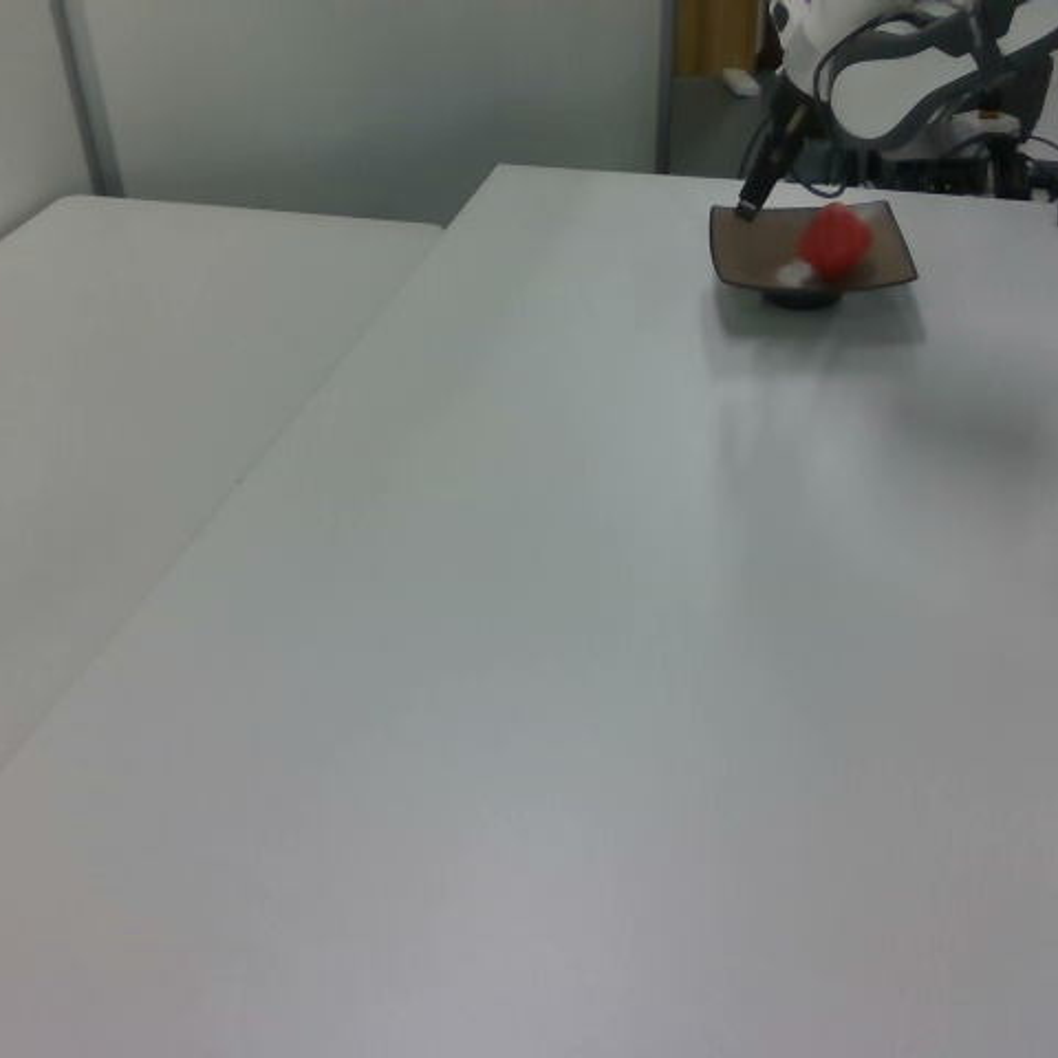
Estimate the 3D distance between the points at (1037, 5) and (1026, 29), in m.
0.019
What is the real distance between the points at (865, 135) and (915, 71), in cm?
7.1
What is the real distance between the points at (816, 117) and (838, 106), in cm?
15.8
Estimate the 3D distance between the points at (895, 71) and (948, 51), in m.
0.047
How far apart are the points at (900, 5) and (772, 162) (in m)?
0.196
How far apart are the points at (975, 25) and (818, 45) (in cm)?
20.9
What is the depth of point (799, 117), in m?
1.318
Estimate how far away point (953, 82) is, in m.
1.089
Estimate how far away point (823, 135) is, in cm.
133.7
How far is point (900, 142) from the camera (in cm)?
115.5
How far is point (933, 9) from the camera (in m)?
1.155
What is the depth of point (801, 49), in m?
1.265
